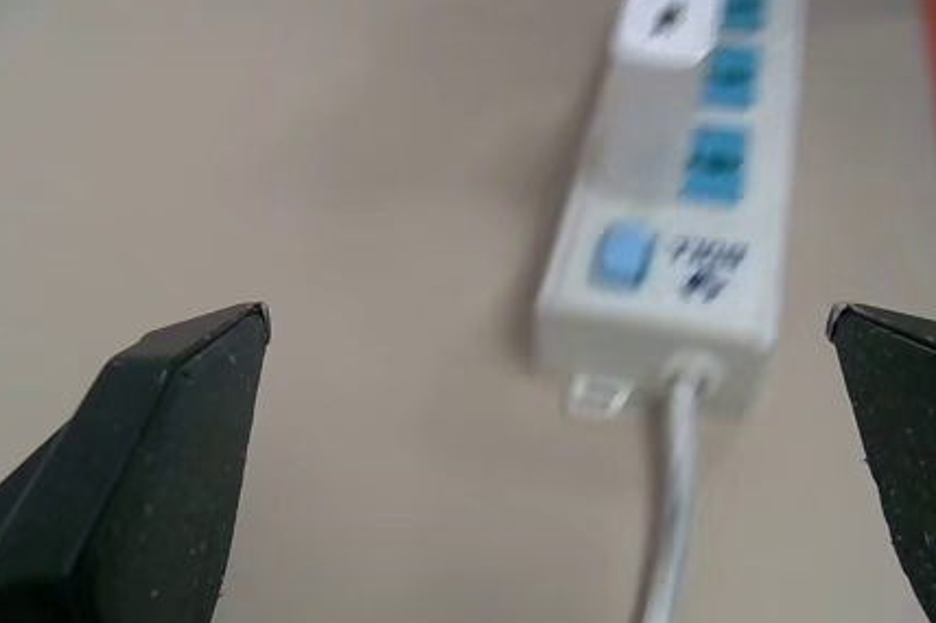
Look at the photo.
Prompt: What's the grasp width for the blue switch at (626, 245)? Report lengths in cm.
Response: 1.3cm.

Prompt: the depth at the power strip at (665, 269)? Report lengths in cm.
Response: 20.8cm.

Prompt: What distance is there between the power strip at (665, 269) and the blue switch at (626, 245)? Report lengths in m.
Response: 0.011m.

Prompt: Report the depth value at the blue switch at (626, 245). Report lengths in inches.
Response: 8.3in.

